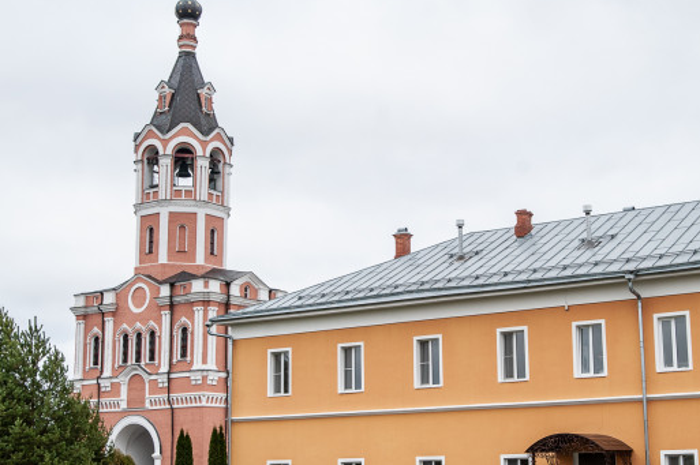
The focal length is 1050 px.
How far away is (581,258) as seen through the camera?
27.6 meters

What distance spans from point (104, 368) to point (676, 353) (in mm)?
33193

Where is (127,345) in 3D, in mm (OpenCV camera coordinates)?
(-10676, 5468, 51192)

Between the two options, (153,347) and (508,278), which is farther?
(153,347)

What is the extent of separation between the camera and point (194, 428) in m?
47.3

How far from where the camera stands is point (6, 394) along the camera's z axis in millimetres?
30243

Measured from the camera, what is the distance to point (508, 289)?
27.3 m

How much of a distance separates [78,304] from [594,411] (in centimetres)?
3362

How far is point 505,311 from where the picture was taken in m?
27.7

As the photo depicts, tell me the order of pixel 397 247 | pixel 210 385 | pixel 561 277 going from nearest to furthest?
pixel 561 277 → pixel 397 247 → pixel 210 385

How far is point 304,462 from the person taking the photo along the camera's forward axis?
102 feet

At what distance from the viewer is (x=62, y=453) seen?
30.6 meters

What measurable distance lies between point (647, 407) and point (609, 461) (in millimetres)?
1651

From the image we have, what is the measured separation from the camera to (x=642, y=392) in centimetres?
2510

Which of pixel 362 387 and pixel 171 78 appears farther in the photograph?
pixel 171 78

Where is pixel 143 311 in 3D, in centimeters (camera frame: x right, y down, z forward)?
(-978, 378, 5059)

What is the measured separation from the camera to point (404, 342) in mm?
29458

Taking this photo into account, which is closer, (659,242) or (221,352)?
(659,242)

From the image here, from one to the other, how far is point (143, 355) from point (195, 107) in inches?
497

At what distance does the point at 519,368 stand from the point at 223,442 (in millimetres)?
19569

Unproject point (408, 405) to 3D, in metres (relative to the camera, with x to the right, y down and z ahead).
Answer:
(1.64, 4.84, 29.06)

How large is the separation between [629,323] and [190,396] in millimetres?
26718

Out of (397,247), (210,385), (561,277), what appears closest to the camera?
(561,277)
